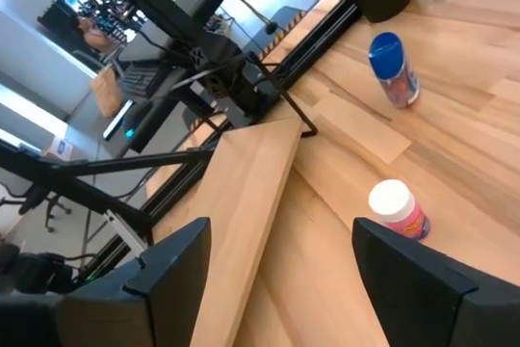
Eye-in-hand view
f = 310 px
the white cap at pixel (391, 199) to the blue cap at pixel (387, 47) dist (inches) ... 8.1
